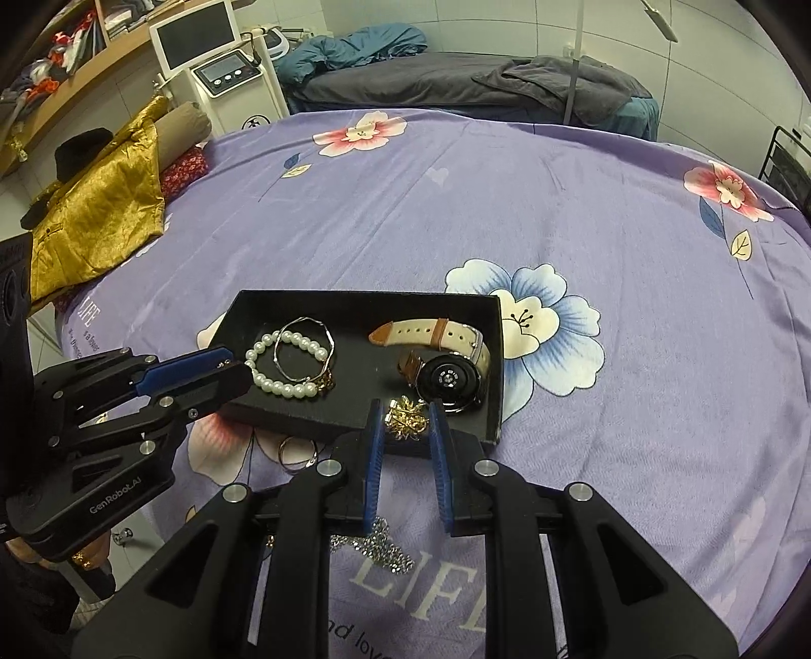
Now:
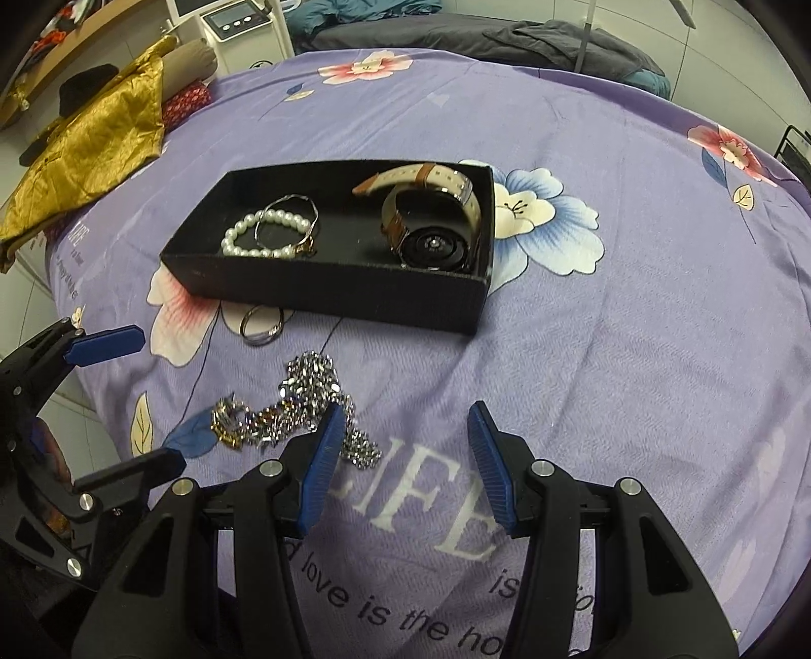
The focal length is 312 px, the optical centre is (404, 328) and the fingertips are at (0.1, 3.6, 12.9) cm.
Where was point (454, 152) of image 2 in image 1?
[459, 248]
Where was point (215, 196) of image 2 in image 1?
[231, 319]
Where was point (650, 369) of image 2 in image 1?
[638, 474]
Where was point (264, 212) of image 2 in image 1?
[281, 332]
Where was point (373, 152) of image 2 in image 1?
[380, 253]
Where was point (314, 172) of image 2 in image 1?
[325, 297]
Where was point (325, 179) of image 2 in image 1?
[337, 301]
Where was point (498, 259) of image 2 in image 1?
[507, 385]
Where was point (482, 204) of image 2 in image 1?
[491, 337]
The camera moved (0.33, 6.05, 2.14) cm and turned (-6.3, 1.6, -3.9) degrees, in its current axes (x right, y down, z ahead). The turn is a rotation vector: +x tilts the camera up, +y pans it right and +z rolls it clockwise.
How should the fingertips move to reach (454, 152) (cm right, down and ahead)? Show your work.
Match in image 1: (459, 248)
Lens distortion: too large to triangulate
Depth by eye ~ 24.7 cm
Right of the camera ~ 4.5 cm
Down from the camera ~ -15.9 cm
From the fingertips = (right, down, depth) - fingertips = (4.5, -15.9, 24.7) - (0.1, 3.6, 12.9) = (4.4, -19.5, 11.8) cm
Between the fingers? no
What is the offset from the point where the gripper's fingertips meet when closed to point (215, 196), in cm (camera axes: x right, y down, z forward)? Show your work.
Match in image 1: (231, 319)
Lens distortion: too large to triangulate
Depth by eye ~ 18.9 cm
Right of the camera ~ -14.3 cm
Down from the camera ~ -10.0 cm
From the fingertips = (right, down, depth) - fingertips = (-14.3, -10.0, 18.9) - (0.1, 3.6, 12.9) = (-14.4, -13.6, 6.0) cm
Between the fingers? no
